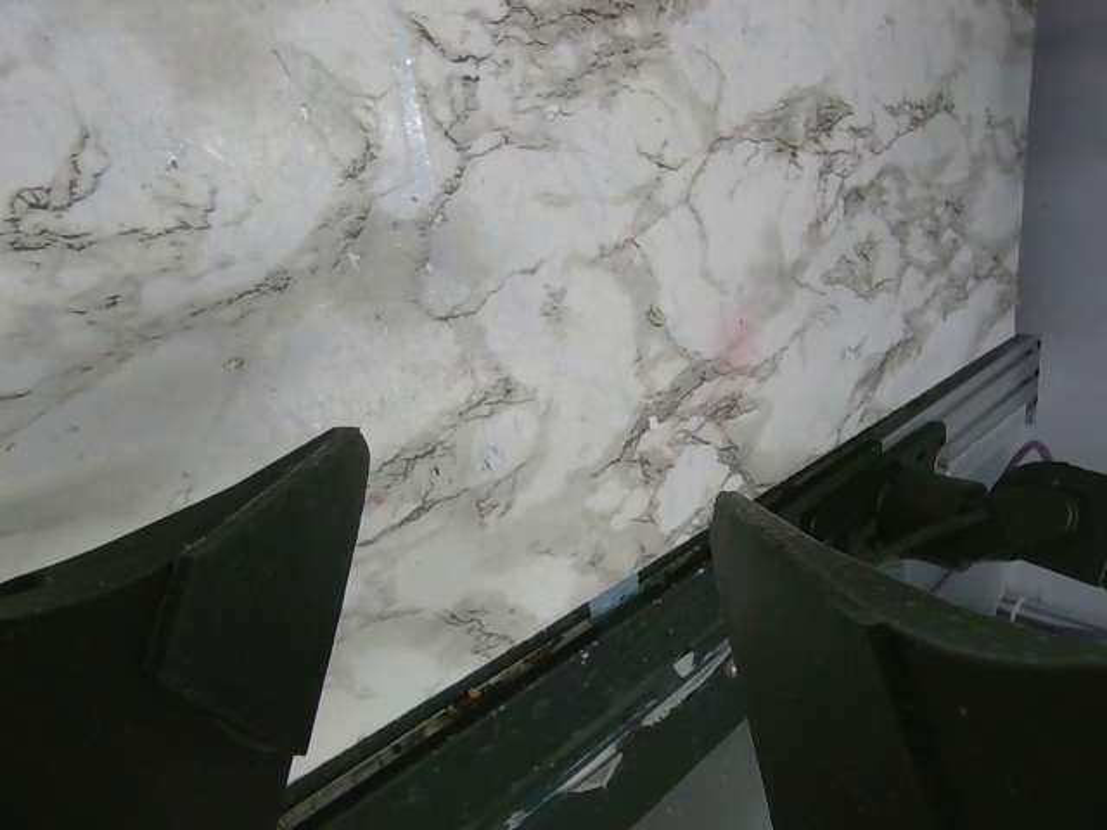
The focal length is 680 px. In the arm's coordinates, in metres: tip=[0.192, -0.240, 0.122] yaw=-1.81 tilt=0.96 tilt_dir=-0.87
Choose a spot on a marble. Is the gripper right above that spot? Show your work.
Marble: at (609, 258)
Going straight down, the gripper lands at: (335, 441)
Gap right in the picture ≈ 0.126 m
Gap up in the picture ≈ 0.067 m
Picture right, in the arm's axes = (cos(yaw), sin(yaw)) = (cos(-1.81), sin(-1.81)) = (-0.237, -0.972)
Picture up, in the arm's axes = (-sin(yaw), cos(yaw)) = (0.972, -0.237)
Move = gap right × picture right + gap up × picture up = 0.126 × (-0.237, -0.972) + 0.067 × (0.972, -0.237) = (0.035, -0.138) m
New position = tip + move = (0.192, -0.240) + (0.035, -0.138) = (0.227, -0.378) m
Distance to move = √(0.035² + (-0.138)²) = 0.142 m
Lined up (within 0.02 m)? 0.142 ≥ 0.02, so no
